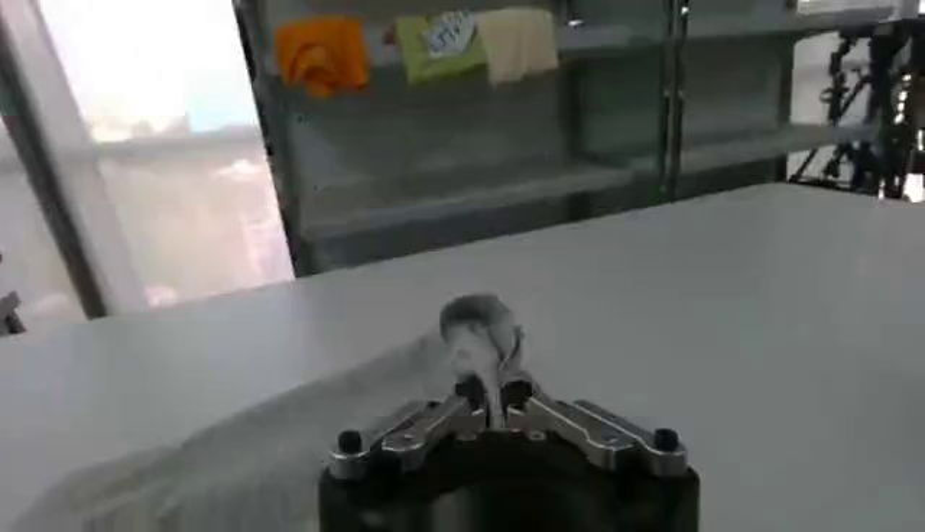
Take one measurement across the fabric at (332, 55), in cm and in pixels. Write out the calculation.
Real span ~ 18.1 cm
Edge pixels: (280, 66), (365, 49)
Span in the image = sqrt((365 - 280)**2 + (66 - 49)**2) = 87 px
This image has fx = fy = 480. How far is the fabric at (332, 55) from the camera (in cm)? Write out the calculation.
Depth = focal length * real span / span in the image = 480 * 18.1 / 87 = 99.9 cm
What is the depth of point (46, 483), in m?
0.296
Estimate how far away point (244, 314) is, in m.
0.512
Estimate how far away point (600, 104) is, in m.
1.543
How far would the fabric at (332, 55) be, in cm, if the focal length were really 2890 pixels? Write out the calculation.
Depth = focal length * real span / span in the image = 2890 * 18.1 / 87 = 601.3 cm
